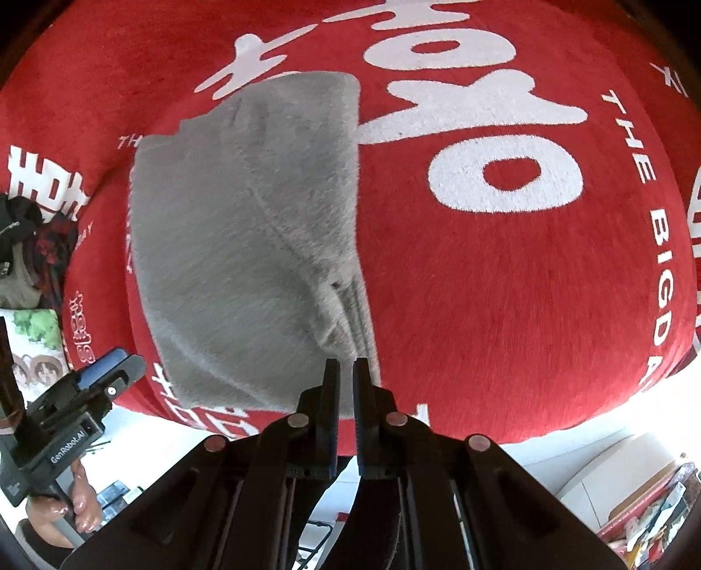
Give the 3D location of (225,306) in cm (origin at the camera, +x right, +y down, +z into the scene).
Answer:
(-8.7, 0.7, 18.1)

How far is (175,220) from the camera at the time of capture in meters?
0.180

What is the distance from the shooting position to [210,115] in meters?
0.180

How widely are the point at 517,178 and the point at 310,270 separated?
5.91 inches

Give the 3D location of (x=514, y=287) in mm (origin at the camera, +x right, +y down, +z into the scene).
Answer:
(110, -7, 151)

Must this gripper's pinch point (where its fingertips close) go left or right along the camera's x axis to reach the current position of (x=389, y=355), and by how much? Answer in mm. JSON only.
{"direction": "right", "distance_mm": 29}

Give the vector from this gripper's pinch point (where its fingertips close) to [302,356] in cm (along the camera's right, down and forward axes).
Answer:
(-3.0, 0.2, 4.1)

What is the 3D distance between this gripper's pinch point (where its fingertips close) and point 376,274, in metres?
0.075

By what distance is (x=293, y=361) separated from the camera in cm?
17.2

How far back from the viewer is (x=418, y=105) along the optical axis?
0.156 meters

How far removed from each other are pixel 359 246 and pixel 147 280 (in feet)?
0.635

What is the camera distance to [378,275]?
17.9 cm

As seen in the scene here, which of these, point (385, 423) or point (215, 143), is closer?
point (385, 423)

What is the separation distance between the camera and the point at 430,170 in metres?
0.159

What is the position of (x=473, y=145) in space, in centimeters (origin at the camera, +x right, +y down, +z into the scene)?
(8.7, -10.4, 14.8)

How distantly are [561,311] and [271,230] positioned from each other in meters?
0.201

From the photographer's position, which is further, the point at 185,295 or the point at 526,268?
the point at 185,295

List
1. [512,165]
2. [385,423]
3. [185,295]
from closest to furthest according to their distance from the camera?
[385,423] → [512,165] → [185,295]

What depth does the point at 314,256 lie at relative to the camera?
0.497ft

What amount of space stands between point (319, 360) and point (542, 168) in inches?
8.01

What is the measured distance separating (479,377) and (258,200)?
0.189 m

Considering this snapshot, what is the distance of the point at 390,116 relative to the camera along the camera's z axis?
0.164m

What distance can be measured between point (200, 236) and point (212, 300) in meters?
0.049

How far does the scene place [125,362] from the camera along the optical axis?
0.153 m

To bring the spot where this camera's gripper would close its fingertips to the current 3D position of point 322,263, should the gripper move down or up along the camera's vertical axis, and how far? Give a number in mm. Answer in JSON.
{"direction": "up", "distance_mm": 56}

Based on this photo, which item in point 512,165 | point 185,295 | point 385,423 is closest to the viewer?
point 385,423

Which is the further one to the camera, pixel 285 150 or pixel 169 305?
pixel 169 305
